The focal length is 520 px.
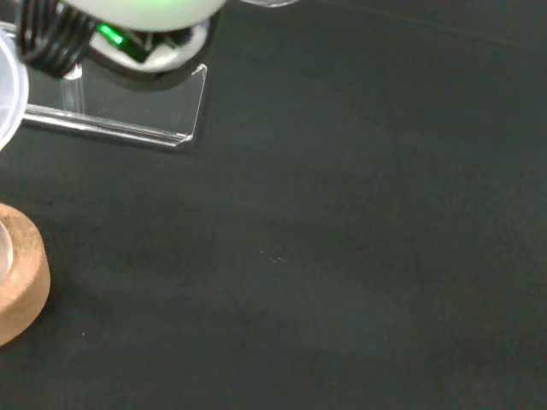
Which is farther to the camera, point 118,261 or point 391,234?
point 391,234

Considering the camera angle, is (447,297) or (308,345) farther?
(447,297)

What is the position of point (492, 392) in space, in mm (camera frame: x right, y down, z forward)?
(128, 110, 311)

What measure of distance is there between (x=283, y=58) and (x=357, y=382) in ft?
1.011

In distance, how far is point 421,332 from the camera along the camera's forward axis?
32.7 centimetres

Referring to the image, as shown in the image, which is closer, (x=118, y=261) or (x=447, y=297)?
(x=118, y=261)

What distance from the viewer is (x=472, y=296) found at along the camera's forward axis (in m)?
0.354

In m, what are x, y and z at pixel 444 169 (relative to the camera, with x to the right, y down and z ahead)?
(0.139, -0.030, 0.435)

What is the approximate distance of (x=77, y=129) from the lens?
374mm

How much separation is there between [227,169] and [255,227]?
0.055 meters

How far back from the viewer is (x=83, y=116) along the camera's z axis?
15.08 inches

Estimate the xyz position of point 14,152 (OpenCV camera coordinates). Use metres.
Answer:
(-0.173, -0.035, 0.349)

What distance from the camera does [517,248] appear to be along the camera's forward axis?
0.393 m

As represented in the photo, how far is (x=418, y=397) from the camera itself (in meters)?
0.298

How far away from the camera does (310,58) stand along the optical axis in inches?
19.62

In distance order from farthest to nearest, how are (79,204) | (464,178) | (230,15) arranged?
(230,15)
(464,178)
(79,204)

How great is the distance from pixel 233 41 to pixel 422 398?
1.137 feet

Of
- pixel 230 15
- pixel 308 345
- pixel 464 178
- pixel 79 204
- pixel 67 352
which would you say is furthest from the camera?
pixel 230 15

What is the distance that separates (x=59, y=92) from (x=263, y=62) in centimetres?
17.8

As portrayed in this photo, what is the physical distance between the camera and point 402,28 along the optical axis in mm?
575

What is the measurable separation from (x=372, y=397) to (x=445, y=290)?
0.323ft

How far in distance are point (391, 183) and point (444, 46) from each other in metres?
0.240

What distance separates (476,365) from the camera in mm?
320
